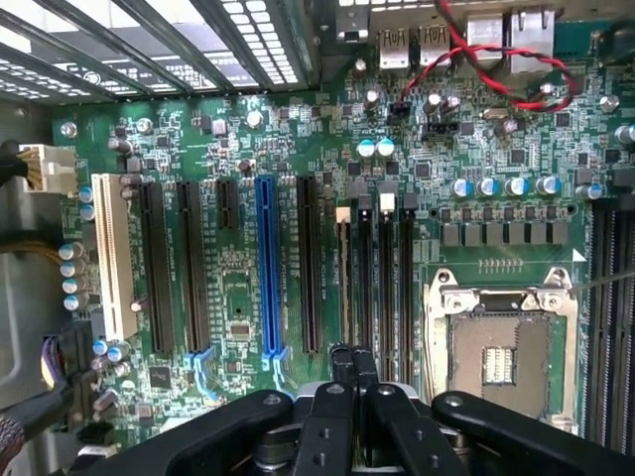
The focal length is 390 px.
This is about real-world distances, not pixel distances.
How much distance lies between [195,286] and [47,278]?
0.081m

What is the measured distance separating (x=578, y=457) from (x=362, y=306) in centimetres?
12.7

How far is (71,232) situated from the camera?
210 mm

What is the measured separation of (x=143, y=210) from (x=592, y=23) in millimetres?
226

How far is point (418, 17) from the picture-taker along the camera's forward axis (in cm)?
16.0

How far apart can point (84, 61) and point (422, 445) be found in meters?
0.174

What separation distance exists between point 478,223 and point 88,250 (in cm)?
20.5

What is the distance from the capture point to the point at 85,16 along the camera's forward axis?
0.116 metres

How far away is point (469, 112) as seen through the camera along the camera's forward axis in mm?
189

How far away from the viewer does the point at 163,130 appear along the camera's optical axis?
201 mm

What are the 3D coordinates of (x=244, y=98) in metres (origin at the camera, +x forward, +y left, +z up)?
(0.197, 0.037, 0.073)

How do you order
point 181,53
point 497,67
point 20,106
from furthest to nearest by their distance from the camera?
point 20,106 → point 497,67 → point 181,53

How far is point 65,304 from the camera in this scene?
0.676 ft

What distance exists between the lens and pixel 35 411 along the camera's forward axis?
0.153 meters

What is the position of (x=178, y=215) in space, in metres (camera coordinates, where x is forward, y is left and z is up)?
(0.205, 0.073, 0.014)

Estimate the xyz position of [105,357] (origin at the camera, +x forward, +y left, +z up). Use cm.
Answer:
(21.0, 11.5, -6.2)

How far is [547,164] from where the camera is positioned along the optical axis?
188 mm

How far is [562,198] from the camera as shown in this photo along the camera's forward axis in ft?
0.622

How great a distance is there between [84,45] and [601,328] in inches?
10.03

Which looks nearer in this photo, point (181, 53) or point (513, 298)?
point (181, 53)

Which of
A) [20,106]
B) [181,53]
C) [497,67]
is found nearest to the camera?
[181,53]

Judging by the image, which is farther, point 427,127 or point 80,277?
point 80,277
